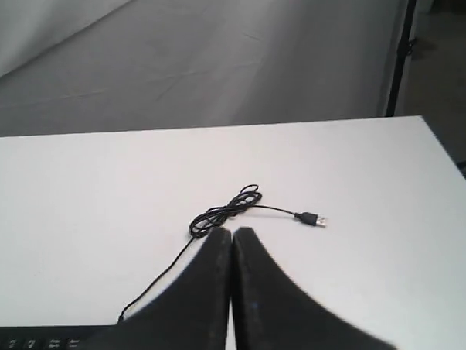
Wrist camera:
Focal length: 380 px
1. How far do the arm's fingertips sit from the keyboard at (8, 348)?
about 13.8in
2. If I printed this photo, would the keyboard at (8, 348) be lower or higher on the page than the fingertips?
lower
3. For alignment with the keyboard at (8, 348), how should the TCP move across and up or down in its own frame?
left by 8.1in, down by 8.4in
